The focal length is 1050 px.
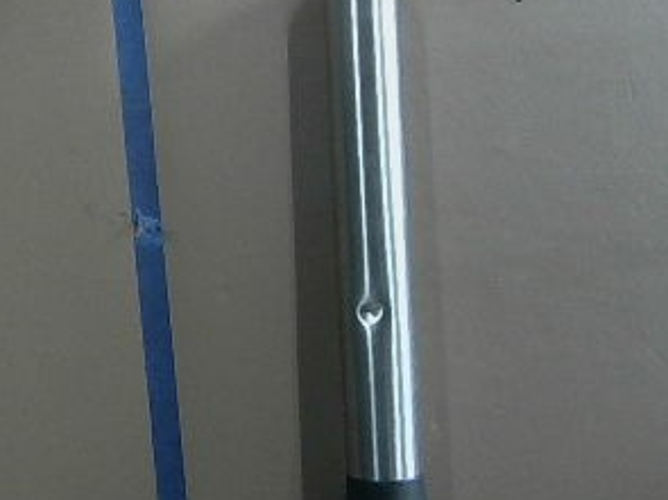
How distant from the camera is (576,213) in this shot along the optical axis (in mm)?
380

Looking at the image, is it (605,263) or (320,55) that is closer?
(320,55)

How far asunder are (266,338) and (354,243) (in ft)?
0.149

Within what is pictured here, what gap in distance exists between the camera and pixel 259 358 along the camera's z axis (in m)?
0.365

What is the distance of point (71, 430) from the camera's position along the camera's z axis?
0.355 metres

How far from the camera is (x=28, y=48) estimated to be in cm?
34.2

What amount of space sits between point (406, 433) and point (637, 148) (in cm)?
12.9

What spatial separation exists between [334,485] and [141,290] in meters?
0.094

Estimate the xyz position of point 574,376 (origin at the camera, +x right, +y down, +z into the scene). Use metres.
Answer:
(0.083, 0.044, 0.385)

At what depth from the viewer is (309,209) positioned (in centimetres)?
36.3

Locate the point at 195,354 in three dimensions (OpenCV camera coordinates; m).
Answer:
(-0.047, 0.035, 0.361)

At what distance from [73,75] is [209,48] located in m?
0.047

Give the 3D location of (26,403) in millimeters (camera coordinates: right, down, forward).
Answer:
(-104, 52, 352)

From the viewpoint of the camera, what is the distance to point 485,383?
1.244 ft

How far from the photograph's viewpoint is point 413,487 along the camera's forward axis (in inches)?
13.95

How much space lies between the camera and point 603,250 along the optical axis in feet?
1.256

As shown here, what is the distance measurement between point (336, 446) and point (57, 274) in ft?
0.368

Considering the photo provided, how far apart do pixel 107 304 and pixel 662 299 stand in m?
0.194

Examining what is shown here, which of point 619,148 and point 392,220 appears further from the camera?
point 619,148

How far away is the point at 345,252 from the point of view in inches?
14.05

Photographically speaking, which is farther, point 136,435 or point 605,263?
point 605,263
